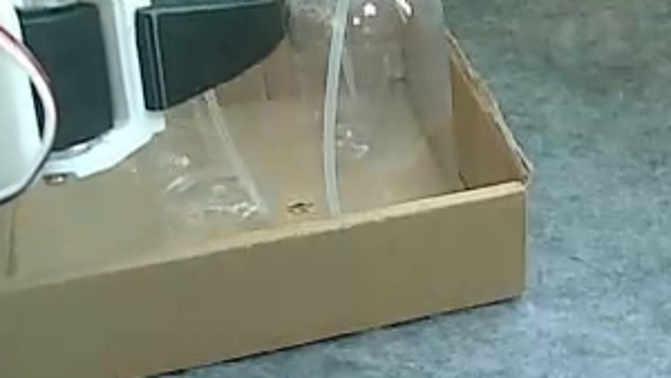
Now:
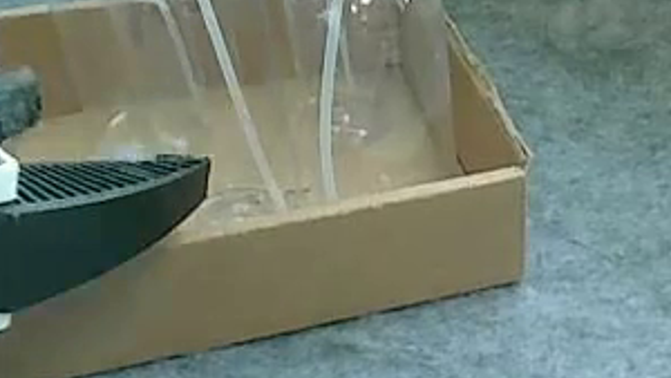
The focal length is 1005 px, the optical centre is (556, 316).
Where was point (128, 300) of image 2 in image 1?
[130, 317]
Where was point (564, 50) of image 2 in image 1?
[565, 66]
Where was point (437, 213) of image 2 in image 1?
[438, 230]
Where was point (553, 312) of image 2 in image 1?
[554, 328]
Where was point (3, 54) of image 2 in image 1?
hidden
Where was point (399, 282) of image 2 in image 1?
[400, 299]
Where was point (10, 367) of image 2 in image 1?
out of view
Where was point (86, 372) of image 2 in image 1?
out of view
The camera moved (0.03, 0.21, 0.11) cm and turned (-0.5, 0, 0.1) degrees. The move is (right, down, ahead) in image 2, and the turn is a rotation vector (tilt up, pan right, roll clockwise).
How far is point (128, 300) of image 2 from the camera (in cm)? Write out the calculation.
Match in image 1: (130, 317)
Lens distortion: small
With the camera's turn undone = (130, 317) rotated by (0.5, 0, -0.1) degrees = (130, 309)
Disparity in y = 309 - 300 = 9 px, too small to triangulate
Depth by eye ≈ 25.9 cm
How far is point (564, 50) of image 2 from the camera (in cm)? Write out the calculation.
Match in image 1: (565, 66)
Lens distortion: small
With the camera's turn undone = (565, 66) rotated by (0.5, 0, -0.1) degrees = (565, 57)
Disparity in y = 57 - 50 = 7 px, too small to triangulate
Depth by eye ≈ 41.2 cm
